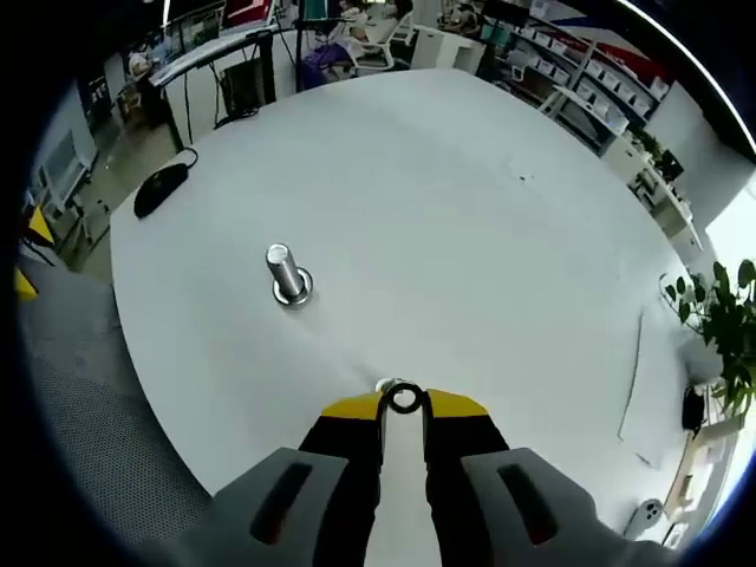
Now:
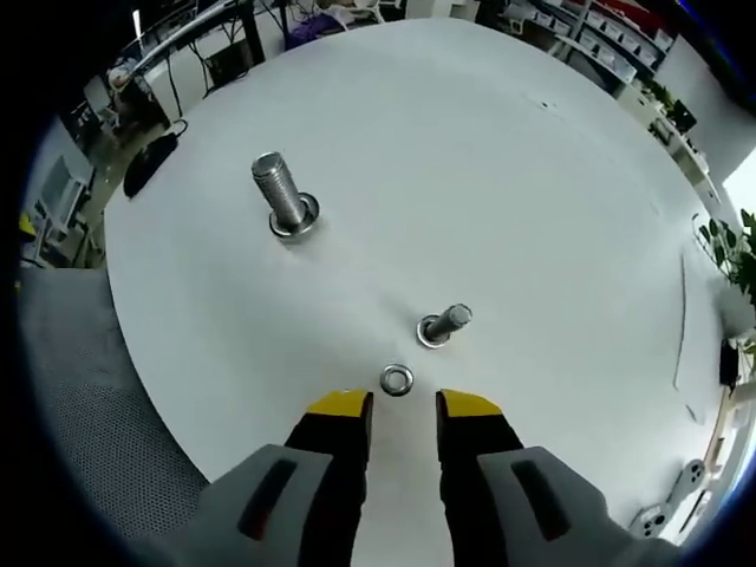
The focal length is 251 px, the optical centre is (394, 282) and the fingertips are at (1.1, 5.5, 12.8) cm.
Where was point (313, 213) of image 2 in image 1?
[308, 287]
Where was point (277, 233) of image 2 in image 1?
[278, 299]
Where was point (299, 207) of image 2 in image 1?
[298, 283]
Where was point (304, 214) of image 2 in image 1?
[301, 288]
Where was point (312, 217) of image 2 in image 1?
[307, 291]
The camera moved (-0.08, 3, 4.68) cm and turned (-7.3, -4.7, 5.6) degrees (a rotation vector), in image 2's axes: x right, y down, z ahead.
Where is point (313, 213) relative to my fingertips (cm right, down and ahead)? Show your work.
Match in image 1: (308, 287)
Lens distortion: too large to triangulate
Depth ~ 15.3 cm
Right of the camera ~ -5.3 cm
Down from the camera ~ -4.6 cm
From the fingertips = (right, down, depth) - fingertips = (-5.3, -4.6, 15.3) - (1.1, 5.5, 12.8) = (-6.4, -10.1, 2.5) cm
Would closing now pinch that exact spot? no
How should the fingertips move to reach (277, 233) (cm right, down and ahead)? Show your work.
Match in image 1: (278, 299)
Lens distortion: too large to triangulate
Depth ~ 15.0 cm
Right of the camera ~ -7.8 cm
Down from the camera ~ -3.3 cm
From the fingertips = (right, down, depth) - fingertips = (-7.8, -3.3, 15.0) - (1.1, 5.5, 12.8) = (-8.9, -8.8, 2.2) cm
Would closing now pinch that exact spot? no
